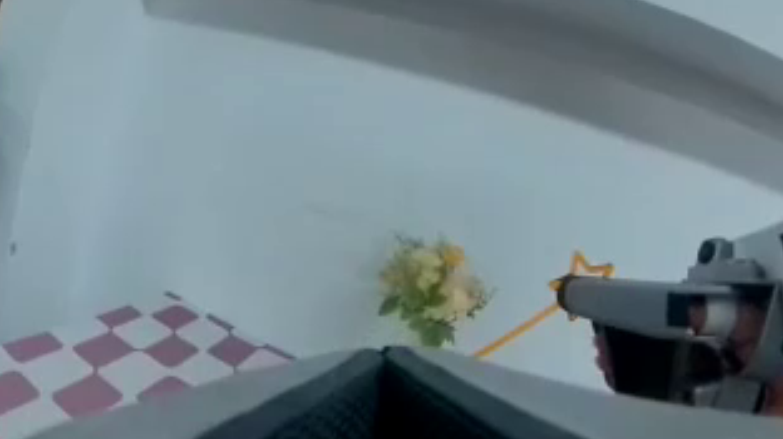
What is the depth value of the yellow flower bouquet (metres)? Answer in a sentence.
Along the camera's viewing axis, the yellow flower bouquet is 0.498 m out.

